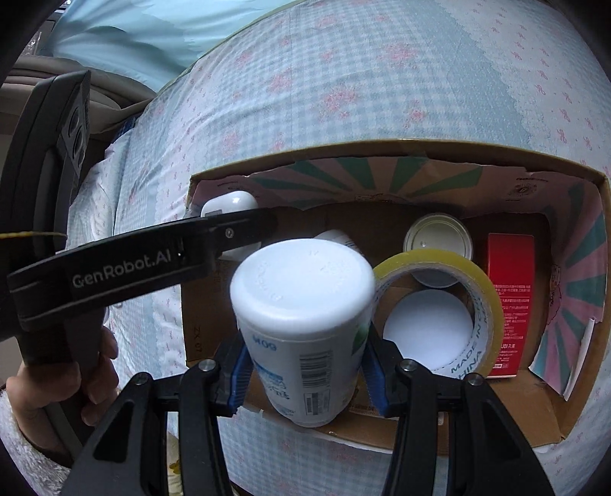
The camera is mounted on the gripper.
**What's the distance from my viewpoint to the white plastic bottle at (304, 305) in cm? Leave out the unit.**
7.0

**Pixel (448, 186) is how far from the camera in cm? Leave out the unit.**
12.3

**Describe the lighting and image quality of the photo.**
The photo is reasonably clear and softly lit, with wide-angle distortion and darkened corners.

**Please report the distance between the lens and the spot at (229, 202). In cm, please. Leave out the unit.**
12.9

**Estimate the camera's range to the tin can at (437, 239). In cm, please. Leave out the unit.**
14.5

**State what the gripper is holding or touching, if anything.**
The gripper is holding a white bottle with a white lid and a barcode on its side.

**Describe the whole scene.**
A hand-held gripper marked GenRobot.AI holds a white bottle over an open cardboard box with a pink and green striped lining. Inside the box are a roll of yellowish tape, a round container, a red box and other items. The box rests on pale blue fabric with checks and pink flowers.

